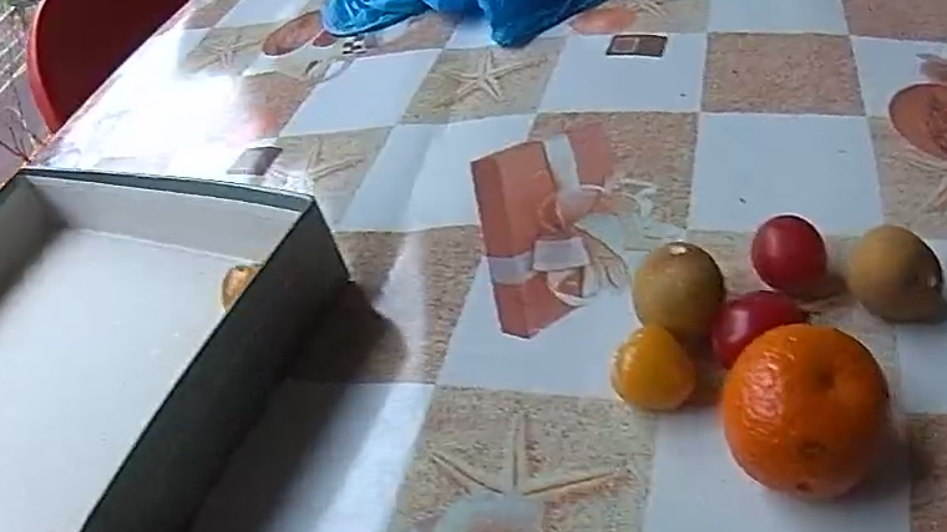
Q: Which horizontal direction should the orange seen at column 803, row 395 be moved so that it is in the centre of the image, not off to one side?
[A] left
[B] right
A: A
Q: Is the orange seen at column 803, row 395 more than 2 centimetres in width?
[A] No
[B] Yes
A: B
